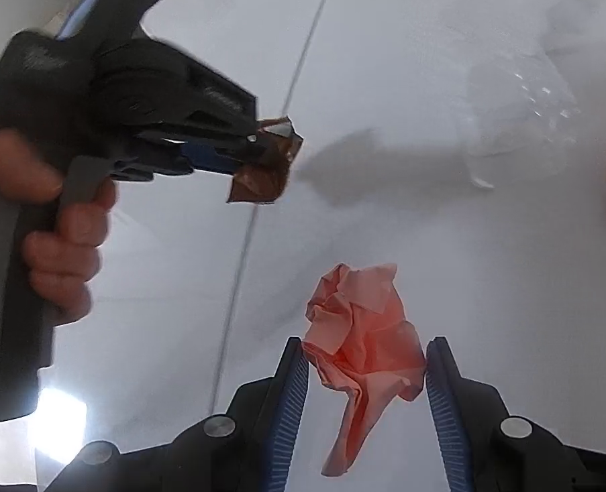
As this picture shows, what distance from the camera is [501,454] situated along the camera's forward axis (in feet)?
0.221

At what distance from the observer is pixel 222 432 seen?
80 mm

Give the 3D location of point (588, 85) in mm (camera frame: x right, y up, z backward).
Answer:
(191, 113, -218)

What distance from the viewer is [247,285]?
0.256 meters

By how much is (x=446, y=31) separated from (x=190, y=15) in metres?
1.189

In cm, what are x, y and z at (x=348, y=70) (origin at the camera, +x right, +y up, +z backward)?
(3.5, 14.8, -32.7)

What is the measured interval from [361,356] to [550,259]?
130mm

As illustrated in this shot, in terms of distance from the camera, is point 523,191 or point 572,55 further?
point 572,55

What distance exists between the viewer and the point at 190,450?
2.87 inches

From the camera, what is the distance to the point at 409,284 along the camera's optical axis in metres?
0.209

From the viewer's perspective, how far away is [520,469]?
0.061 metres

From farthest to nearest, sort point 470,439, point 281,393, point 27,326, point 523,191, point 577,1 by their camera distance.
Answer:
point 577,1 > point 523,191 > point 27,326 > point 281,393 > point 470,439

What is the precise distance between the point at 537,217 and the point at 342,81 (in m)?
0.199

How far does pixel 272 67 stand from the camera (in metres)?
0.384

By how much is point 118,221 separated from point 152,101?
0.823ft

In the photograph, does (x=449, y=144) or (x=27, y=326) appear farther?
(x=449, y=144)

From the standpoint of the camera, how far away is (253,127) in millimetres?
173
